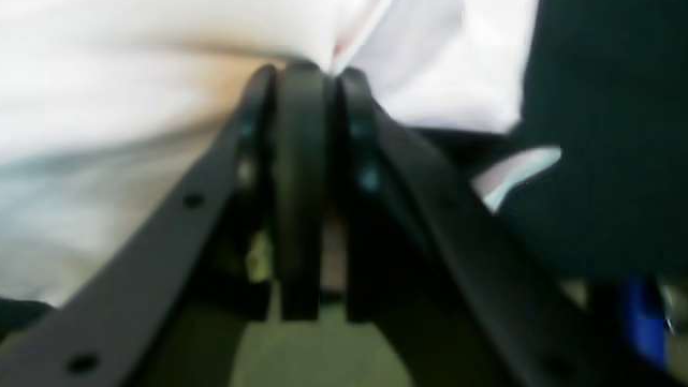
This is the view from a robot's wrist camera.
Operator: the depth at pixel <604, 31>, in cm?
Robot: 19.5 cm from the camera.
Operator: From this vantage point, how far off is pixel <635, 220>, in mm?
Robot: 221 mm from the camera.
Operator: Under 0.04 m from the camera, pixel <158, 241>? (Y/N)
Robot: N
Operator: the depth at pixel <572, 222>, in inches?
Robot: Close to 8.7 in.
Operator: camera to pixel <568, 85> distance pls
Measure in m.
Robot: Its depth is about 0.202 m.
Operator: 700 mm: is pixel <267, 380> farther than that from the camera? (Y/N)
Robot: Y
